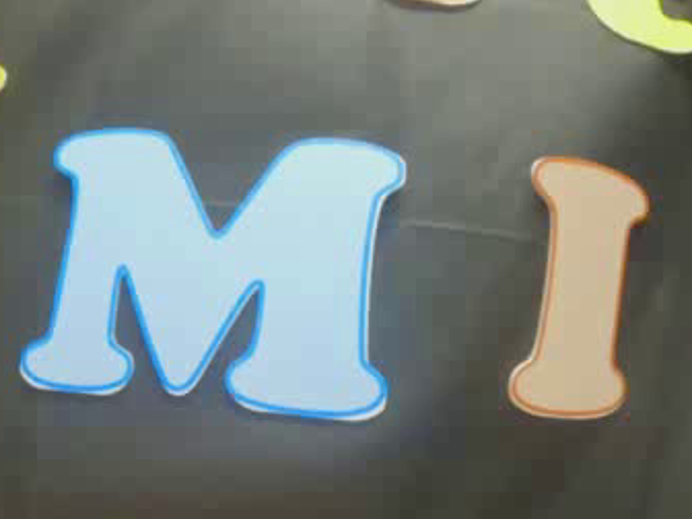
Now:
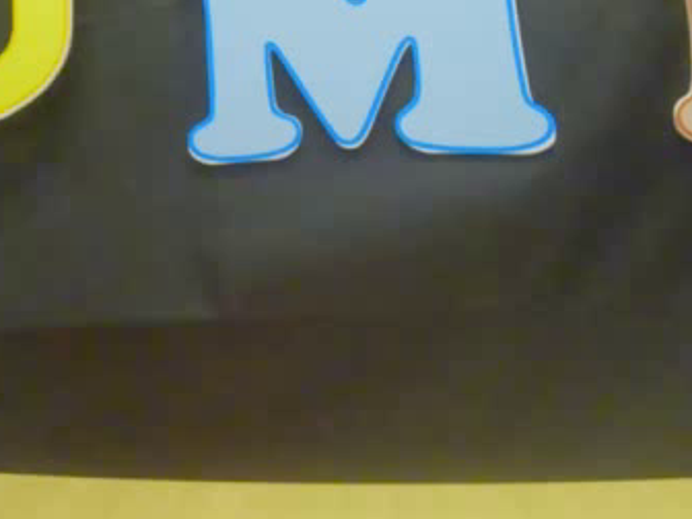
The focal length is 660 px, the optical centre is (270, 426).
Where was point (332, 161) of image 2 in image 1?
[158, 405]
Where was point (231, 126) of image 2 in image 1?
[66, 352]
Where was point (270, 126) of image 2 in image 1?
[104, 359]
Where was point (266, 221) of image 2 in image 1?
[82, 456]
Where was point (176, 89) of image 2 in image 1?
[26, 296]
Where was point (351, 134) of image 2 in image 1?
[180, 380]
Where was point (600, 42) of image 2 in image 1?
[452, 295]
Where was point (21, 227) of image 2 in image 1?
out of view
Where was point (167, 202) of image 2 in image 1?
out of view
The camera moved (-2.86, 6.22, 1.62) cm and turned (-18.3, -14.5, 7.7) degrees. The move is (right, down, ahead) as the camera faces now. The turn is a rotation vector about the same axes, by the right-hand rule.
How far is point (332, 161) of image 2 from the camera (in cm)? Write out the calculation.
Match in image 1: (158, 405)
Lens distortion: too large to triangulate
Depth by eye ~ 55.3 cm
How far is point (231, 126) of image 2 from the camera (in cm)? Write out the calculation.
Match in image 1: (66, 352)
Lens distortion: too large to triangulate
Depth by eye ~ 55.3 cm
